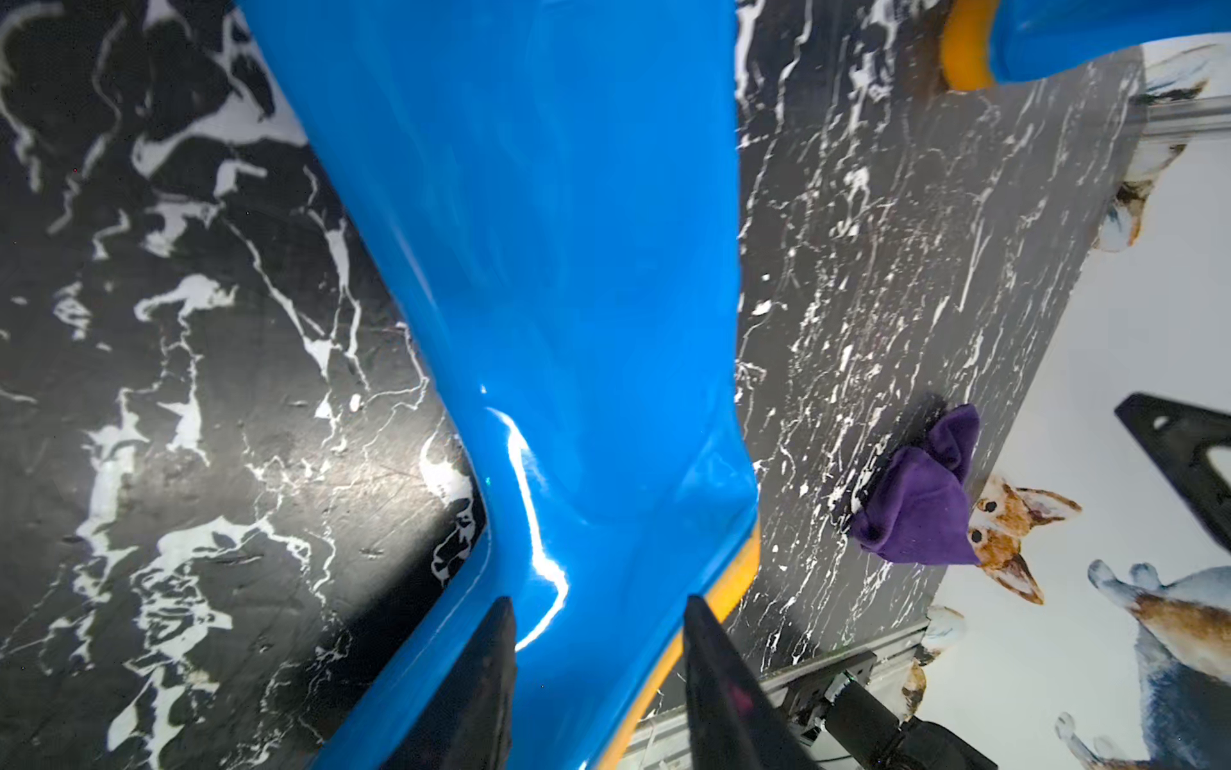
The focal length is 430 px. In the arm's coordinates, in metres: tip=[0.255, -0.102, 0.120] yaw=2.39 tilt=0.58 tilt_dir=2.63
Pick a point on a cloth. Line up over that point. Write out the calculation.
Cloth: pixel (923, 500)
Going straight down, the gripper lands at: (491, 469)
Offset right in the picture ≈ 0.402 m
Offset up in the picture ≈ -0.161 m
Picture right, in the arm's axes = (cos(yaw), sin(yaw)) = (cos(2.39), sin(2.39)) = (-0.731, 0.683)
Picture up, in the arm's axes = (-sin(yaw), cos(yaw)) = (-0.683, -0.731)
Move = offset right · picture right + offset up · picture up = 0.402 · (-0.731, 0.683) + (-0.161) · (-0.683, -0.731) = (-0.184, 0.392) m
Goal = tip + move = (0.255, -0.102) + (-0.184, 0.392) = (0.071, 0.290) m
Length of the move = √((-0.184)² + 0.392²) = 0.433 m
Already lined up (within 0.02 m)? 0.433 ≥ 0.02, so no
